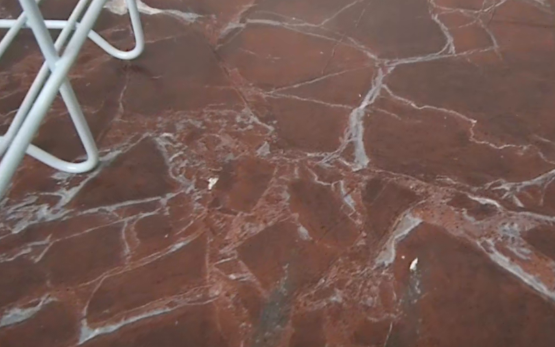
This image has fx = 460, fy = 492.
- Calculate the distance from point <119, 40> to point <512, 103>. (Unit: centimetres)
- About 23.9 centimetres apart.
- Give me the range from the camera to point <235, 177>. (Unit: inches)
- Depth: 9.3 inches.
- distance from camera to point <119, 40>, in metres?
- Point <119, 40> sits about 0.315 metres away.
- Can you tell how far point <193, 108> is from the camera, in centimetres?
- The depth is 27.0 centimetres.
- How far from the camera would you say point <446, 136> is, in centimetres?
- Roughly 23.4 centimetres.
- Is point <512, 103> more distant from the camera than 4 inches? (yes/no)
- Yes
